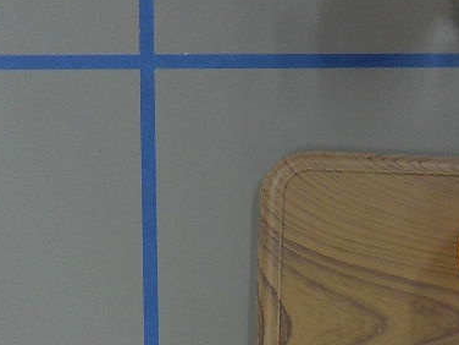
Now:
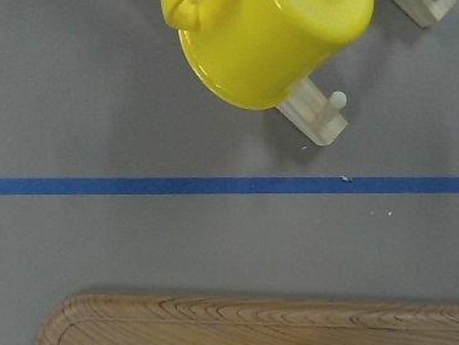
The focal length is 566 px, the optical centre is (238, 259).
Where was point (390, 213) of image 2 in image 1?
out of view
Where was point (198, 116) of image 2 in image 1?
[395, 1]
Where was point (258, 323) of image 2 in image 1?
[451, 177]
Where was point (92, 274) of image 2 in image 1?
[305, 137]
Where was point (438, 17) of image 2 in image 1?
out of view
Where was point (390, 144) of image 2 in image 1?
out of view
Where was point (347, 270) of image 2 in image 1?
out of view
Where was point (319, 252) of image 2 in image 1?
out of view
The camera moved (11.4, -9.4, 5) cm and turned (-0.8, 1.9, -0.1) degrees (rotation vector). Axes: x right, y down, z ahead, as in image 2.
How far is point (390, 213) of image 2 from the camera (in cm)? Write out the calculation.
Same point in image 1: out of view, so can't triangulate
Depth: about 32.9 cm
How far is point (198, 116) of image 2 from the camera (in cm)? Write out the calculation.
Same point in image 1: (395, 1)
Lens distortion: small
Corrected for the turn = (395, 1) rotated by (0.8, -1.9, 0.1) degrees = (376, -6)
Disparity in x = 376 - 198 = 178 px
Pixels from centre = 376 - 238 = 138 px
Depth = (focal length * move right - pixels from centre * move ahead) / disparity = (566 * 11.4 - 138 * 5) / 178 = (6452.4 - 690) / 178 = 5762.4 / 178 = 32.4 cm
